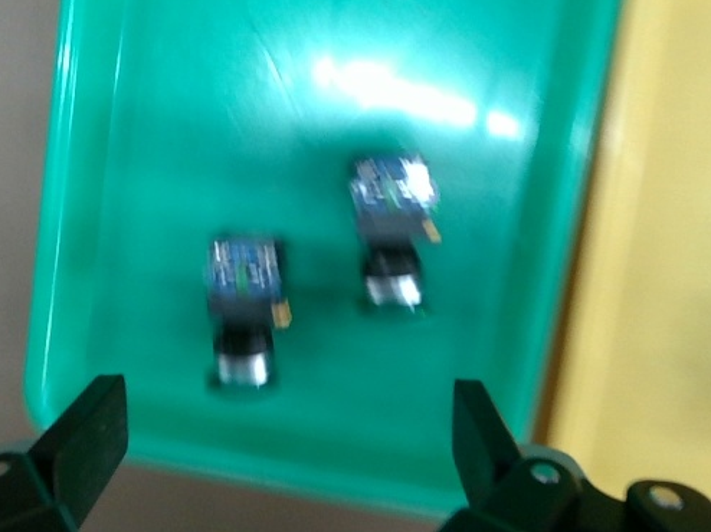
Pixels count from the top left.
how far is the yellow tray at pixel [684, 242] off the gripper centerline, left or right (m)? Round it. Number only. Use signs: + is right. 0.19
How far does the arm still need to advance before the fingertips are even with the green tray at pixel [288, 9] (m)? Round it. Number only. 0.13
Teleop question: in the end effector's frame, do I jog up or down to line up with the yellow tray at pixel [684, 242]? up
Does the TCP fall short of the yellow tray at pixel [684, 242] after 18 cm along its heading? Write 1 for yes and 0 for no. 0
